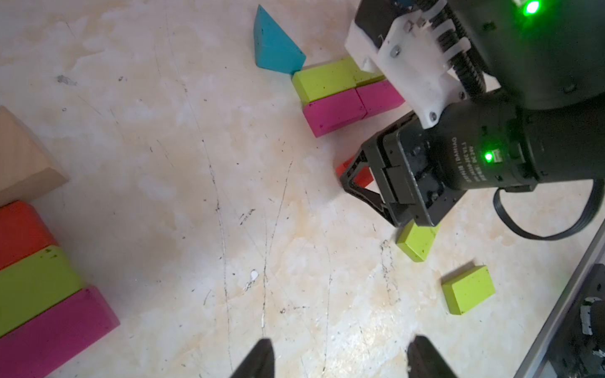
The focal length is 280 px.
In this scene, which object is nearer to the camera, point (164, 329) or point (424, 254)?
point (164, 329)

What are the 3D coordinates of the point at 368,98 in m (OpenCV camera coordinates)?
(0.072, -0.090, 0.293)

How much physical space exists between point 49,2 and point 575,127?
13.37 inches

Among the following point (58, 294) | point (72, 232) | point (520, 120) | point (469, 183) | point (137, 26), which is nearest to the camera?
point (520, 120)

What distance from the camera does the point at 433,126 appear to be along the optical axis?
17.1 centimetres

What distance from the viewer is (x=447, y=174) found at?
17.0 cm

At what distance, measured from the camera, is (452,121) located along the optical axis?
16.1 cm

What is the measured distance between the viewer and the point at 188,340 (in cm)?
20.6

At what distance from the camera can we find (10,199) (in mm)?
186

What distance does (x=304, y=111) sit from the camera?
0.28m

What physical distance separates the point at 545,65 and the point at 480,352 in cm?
30.1

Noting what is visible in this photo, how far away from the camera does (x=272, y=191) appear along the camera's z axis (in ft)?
0.82

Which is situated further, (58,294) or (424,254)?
(424,254)

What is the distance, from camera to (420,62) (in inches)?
6.89

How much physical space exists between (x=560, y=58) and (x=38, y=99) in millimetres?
291

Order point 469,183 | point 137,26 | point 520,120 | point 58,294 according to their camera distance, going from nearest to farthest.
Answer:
point 520,120
point 469,183
point 58,294
point 137,26

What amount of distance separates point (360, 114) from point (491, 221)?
215mm

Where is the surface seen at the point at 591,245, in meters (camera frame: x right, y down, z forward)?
(0.469, 0.086, 0.394)

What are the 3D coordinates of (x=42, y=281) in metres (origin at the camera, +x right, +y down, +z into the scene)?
(-0.144, 0.049, 0.181)

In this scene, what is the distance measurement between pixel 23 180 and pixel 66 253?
0.156ft

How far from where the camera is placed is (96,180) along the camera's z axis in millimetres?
215

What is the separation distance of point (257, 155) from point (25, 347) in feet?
0.57

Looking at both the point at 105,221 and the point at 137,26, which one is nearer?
the point at 105,221
